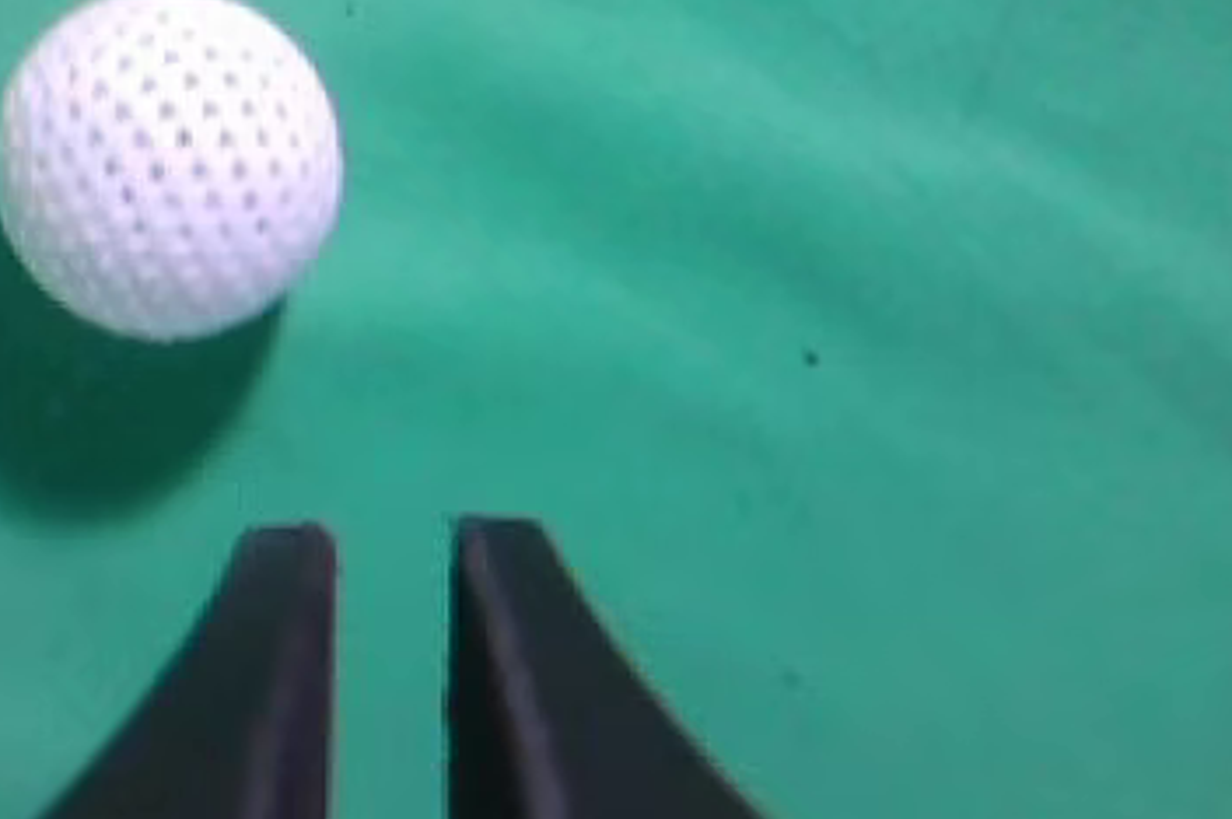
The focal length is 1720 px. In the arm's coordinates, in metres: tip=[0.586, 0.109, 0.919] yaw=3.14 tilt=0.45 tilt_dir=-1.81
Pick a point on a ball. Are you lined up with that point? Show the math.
Ball: at (169, 145)
Going straight down, the gripper lands at: (308, 496)
Error right in the picture ~ -0.018 m
Error up in the picture ~ 0.041 m
Picture right, in the arm's axes = (cos(yaw), sin(yaw)) = (cos(3.14), sin(3.14)) = (-1.000, 0.002)
Picture up, in the arm's axes = (-sin(yaw), cos(yaw)) = (-0.002, -1.000)
Move = error right * picture right + error up * picture up = -0.018 * (-1.000, 0.002) + 0.041 * (-0.002, -1.000) = (0.018, -0.041) m
Goal = tip + move = (0.586, 0.109) + (0.018, -0.041) = (0.604, 0.068) m
Distance to move = sqrt(0.018**2 + (-0.041)**2) = 0.045 m
Lined up (within 0.02 m)? 0.045 >= 0.02, so no
